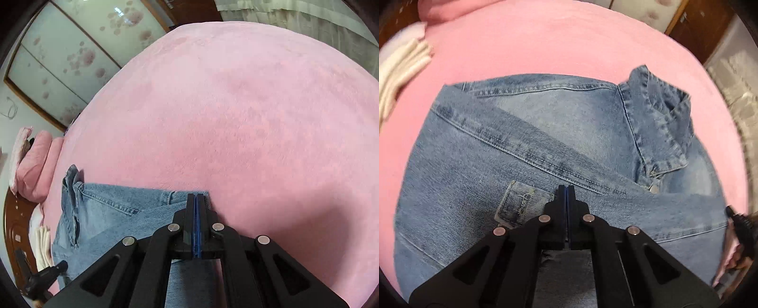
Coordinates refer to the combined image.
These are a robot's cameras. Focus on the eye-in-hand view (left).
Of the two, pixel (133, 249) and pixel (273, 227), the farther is pixel (273, 227).
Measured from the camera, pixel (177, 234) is 7.2cm away.
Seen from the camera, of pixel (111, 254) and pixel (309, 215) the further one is pixel (309, 215).
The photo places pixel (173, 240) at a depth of 6.9cm.
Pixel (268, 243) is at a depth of 5.9cm.
